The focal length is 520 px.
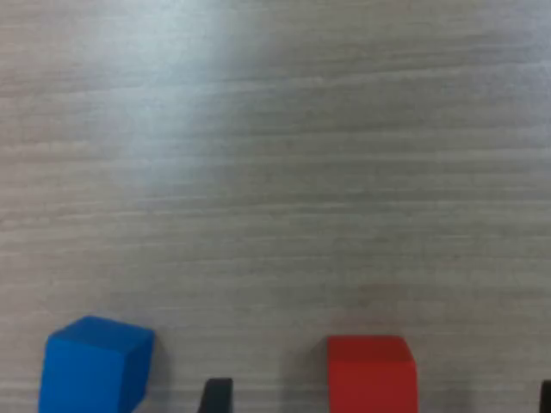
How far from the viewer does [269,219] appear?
0.589 feet

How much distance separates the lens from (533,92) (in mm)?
169

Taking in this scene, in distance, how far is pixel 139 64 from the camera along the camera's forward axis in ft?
0.592

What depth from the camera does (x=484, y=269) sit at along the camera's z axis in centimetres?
17.3

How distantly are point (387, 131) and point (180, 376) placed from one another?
0.363 ft

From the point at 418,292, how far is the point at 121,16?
13.7 cm

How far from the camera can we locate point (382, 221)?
176mm

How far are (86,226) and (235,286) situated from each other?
0.186 feet

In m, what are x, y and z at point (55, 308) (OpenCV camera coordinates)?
(-0.078, 0.036, 0.189)

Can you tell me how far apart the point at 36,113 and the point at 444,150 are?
5.50 inches

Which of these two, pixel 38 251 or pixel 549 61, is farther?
pixel 38 251

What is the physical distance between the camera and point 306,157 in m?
0.177

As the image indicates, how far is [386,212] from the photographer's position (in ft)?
0.575

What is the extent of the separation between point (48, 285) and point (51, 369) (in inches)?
1.44

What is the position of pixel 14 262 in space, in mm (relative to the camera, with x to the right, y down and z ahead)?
(-93, 20, 189)

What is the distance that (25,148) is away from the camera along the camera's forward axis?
186 mm

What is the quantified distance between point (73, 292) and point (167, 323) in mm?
35

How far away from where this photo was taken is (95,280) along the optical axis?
18.7 centimetres

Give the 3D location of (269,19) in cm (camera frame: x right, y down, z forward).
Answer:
(-0.2, -6.3, 17.5)
